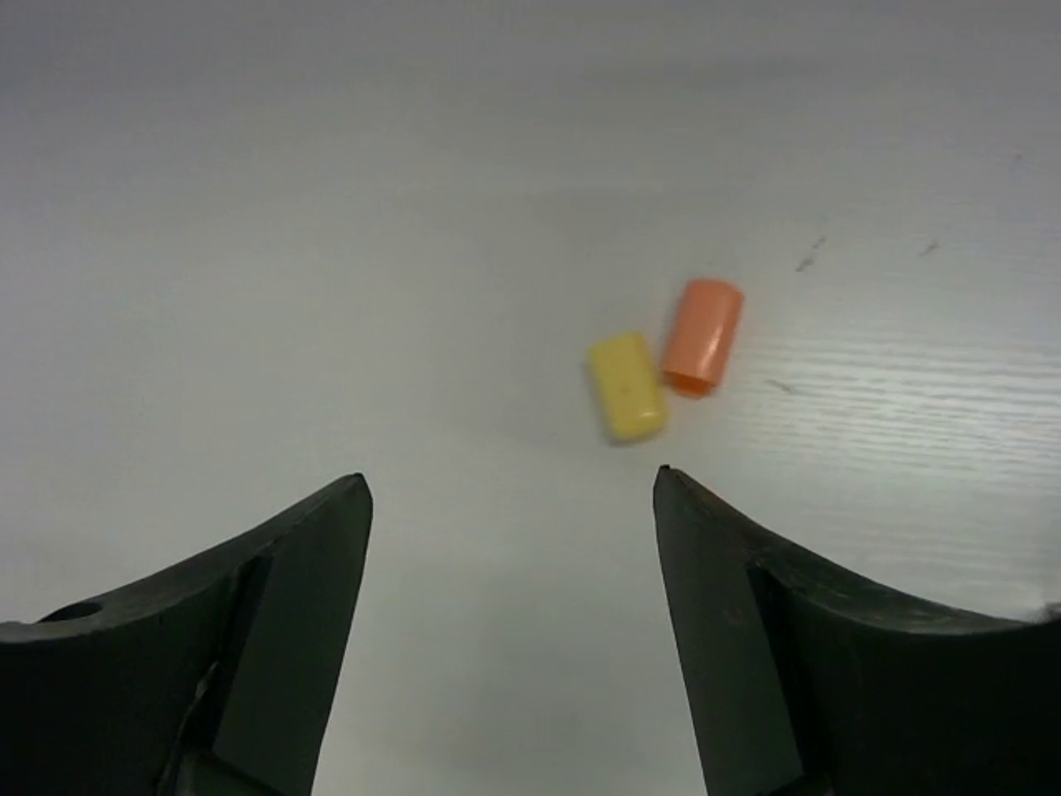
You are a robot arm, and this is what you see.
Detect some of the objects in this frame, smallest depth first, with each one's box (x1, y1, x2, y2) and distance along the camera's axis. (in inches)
1. orange cylinder: [661, 279, 744, 398], 9.8 in
2. yellow block: [589, 332, 668, 441], 10.0 in

